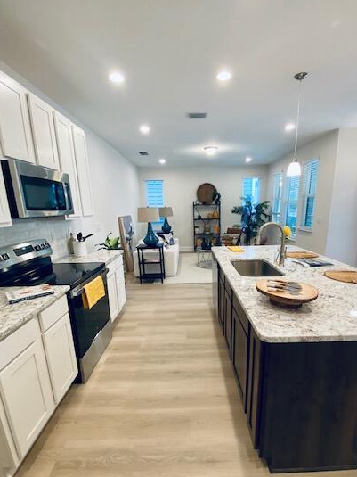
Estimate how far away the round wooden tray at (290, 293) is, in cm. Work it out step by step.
Edges: (255, 288), (318, 295)
Actual size ≈ 36.2 cm
Apparent size = √((318 - 255)² + (295 - 288)²) = 63 px
Focal length ≈ 230 px
Depth = focal length · actual size / apparent size = 230 · 36.2 / 63 = 132.2 cm
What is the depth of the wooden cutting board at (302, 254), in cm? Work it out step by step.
Edges: (285, 254), (318, 255)
Actual size ≈ 37.6 cm
Apparent size = √((318 - 285)² + (255 - 254)²) = 33 px
Depth = focal length · actual size / apparent size = 230 · 37.6 / 33 = 262.1 cm
